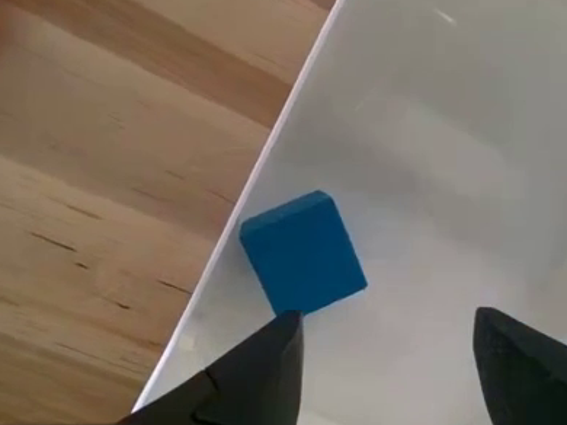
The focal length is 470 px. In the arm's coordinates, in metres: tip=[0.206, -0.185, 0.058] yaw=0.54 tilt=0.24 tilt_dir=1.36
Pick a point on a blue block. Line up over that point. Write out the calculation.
Blue block: pixel (297, 243)
Spot straight below the gripper: (361, 283)
Gap right in the image ≈ -0.020 m
Gap up in the image ≈ 0.013 m
Image right, in the arm's axes = (cos(yaw), sin(yaw)) = (cos(0.54), sin(0.54)) = (0.858, 0.514)
Image up, in the arm's axes = (-sin(yaw), cos(yaw)) = (-0.514, 0.858)
Move = gap right * image right + gap up * image up = -0.020 * (0.858, 0.514) + 0.013 * (-0.514, 0.858) = (-0.024, 0.001) m
Goal = tip + move = (0.206, -0.185) + (-0.024, 0.001) = (0.182, -0.184) m
Length of the move = sqrt((-0.024)^2 + 0.001^2) = 0.024 m
Lined up already (within 0.02 m)? 0.024 >= 0.02, so no
